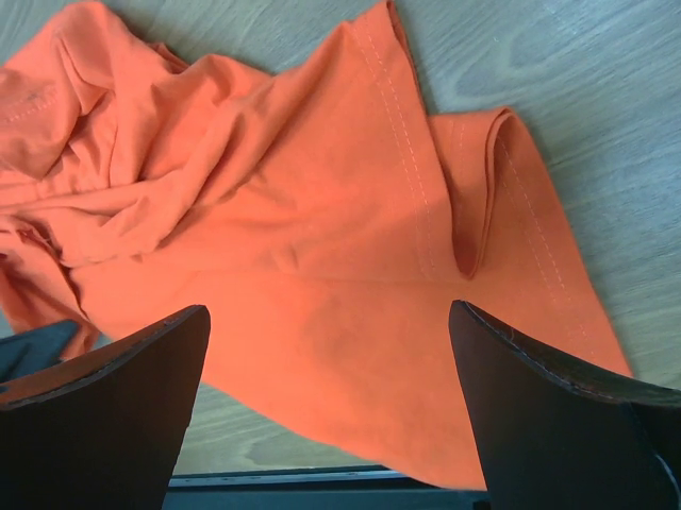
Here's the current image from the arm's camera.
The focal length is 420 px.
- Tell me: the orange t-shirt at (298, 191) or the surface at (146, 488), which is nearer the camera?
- the surface at (146, 488)
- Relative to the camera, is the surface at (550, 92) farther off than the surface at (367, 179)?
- no
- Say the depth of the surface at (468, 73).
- 17.4 centimetres
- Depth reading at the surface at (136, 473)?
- 9.7 centimetres
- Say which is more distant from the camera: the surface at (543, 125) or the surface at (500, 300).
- the surface at (500, 300)
